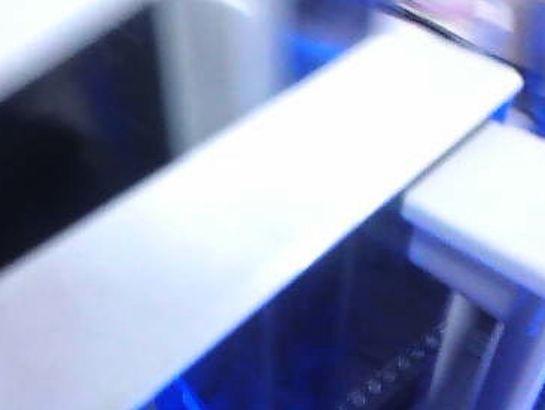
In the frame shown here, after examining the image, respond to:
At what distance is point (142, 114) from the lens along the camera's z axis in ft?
0.651

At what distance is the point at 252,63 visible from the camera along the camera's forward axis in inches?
7.73

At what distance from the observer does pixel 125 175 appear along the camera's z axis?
0.670 feet

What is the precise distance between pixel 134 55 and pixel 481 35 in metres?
0.480

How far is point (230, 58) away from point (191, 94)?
21 mm

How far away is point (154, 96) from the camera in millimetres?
200

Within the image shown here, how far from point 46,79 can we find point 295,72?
0.076 metres

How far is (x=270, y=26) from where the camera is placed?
0.188m

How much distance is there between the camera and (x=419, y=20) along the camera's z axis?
2.032 ft

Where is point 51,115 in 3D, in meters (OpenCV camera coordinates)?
(-0.056, -0.023, 0.166)

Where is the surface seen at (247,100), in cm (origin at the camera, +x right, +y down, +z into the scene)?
(-0.8, -3.2, 20.7)

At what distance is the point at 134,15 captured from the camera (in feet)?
0.578

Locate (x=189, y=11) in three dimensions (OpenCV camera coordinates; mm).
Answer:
(-24, -55, 192)

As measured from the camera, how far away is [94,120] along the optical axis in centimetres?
18.1

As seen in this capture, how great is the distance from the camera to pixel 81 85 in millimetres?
171
